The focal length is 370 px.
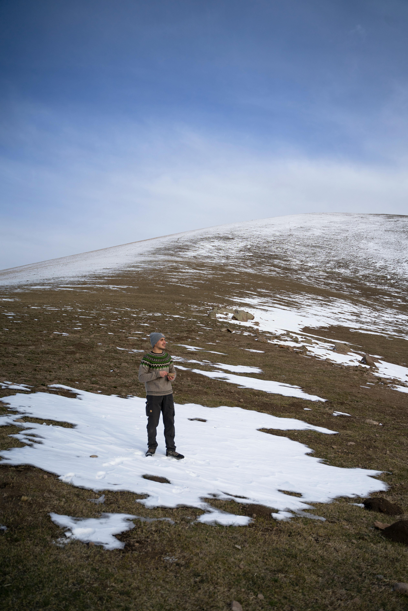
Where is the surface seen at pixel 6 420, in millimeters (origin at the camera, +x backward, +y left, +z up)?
(-6996, 3755, -2199)

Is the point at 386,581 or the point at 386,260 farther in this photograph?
the point at 386,260

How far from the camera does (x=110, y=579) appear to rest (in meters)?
3.46

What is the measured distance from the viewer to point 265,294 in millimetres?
40938

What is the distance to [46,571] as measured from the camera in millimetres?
3406

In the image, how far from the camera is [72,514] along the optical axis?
4.38m

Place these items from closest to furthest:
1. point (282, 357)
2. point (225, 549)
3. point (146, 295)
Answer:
point (225, 549)
point (282, 357)
point (146, 295)

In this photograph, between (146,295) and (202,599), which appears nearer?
(202,599)

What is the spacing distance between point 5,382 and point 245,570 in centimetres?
794

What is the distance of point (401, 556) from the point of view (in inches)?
177

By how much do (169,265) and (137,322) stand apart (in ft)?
111

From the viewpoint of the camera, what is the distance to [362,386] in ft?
51.9

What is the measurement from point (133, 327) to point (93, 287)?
15339mm

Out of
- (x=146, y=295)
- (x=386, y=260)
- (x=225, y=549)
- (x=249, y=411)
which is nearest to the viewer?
(x=225, y=549)

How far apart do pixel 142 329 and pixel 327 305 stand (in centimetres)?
2866

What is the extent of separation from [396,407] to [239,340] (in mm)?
9607

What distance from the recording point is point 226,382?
13.1 meters

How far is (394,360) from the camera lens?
23.5 m

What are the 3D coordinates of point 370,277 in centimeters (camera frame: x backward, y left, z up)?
(-6662, -3011, 517)

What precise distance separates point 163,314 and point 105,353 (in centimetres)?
1006

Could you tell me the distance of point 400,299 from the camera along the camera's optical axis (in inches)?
2142

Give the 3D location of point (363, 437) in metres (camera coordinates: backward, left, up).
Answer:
(-9.43, -4.10, -3.38)
